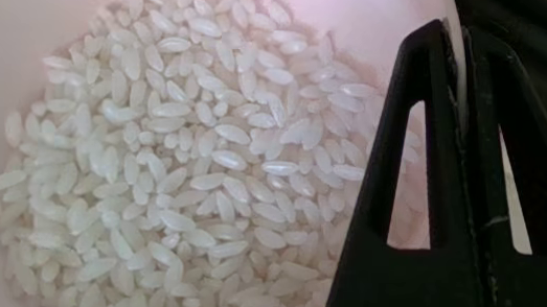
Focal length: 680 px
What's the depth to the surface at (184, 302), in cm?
The depth is 17.4 centimeters.
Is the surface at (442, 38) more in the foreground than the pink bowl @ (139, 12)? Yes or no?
Yes
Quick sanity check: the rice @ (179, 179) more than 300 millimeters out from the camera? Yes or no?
No
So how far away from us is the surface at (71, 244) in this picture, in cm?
The camera is 18.0 centimeters from the surface at (71, 244).
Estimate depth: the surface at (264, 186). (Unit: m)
About 0.174 meters.
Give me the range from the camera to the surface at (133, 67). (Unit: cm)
Its depth is about 18.2 centimeters.
